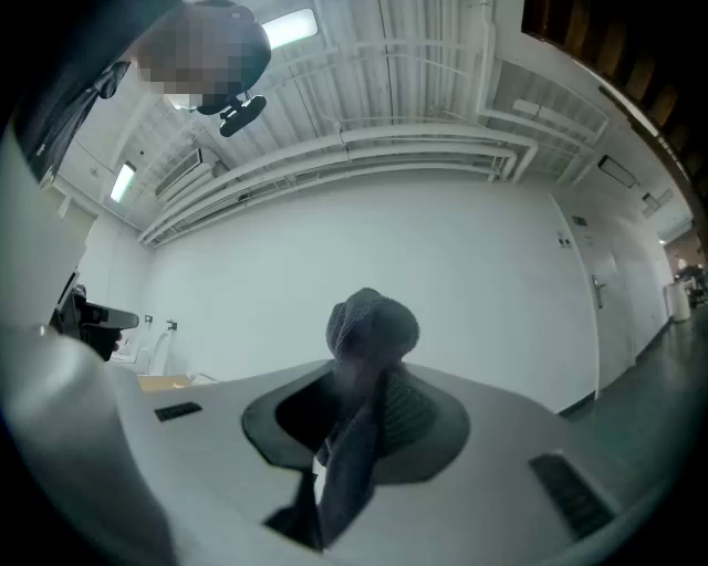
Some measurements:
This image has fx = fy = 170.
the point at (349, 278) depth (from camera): 1141 mm.
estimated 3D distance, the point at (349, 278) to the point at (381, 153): 1012 mm.
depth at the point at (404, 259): 1111 mm.
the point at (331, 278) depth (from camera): 1165 mm.
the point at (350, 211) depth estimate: 1328 mm.
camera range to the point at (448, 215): 1162 mm.
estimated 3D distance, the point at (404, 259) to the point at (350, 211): 613 mm.
